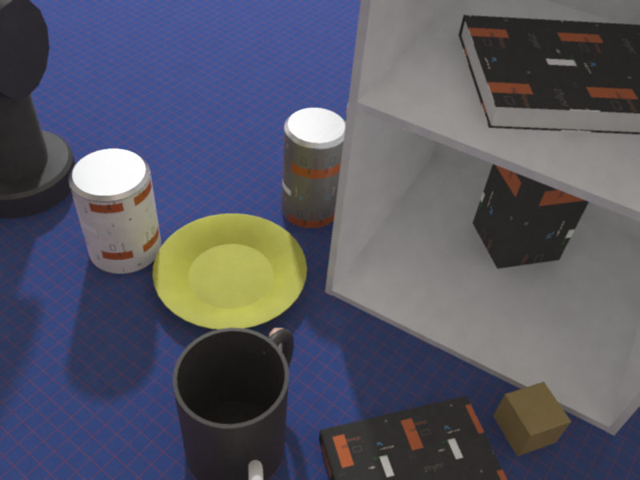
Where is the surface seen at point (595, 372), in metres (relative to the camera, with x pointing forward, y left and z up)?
(0.619, -0.262, -0.126)

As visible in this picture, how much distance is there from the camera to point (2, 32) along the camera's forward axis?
580mm

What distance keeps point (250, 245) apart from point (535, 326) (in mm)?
306

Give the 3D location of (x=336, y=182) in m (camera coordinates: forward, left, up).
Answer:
(0.693, -0.017, 0.061)

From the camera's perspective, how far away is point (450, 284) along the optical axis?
682 mm

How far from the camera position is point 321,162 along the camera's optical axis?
0.659 metres

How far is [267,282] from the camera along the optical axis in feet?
2.200

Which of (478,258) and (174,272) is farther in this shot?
(478,258)

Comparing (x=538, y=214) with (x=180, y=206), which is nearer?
(x=538, y=214)

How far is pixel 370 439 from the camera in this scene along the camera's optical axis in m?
0.545

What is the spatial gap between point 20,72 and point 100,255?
0.620 feet

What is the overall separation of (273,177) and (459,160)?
0.233 m

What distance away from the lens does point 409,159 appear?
0.725m

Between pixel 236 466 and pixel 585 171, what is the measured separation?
33.2cm

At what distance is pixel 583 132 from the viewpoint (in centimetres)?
49.2

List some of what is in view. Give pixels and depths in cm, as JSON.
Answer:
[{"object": "mug", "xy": [234, 394], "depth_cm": 56.7}, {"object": "can", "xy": [311, 166], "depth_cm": 66.2}, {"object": "block", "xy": [531, 418], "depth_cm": 54.4}, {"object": "plate", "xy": [230, 271], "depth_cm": 67.7}]

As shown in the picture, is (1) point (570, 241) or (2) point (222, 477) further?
(1) point (570, 241)

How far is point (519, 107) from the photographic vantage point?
18.66 inches
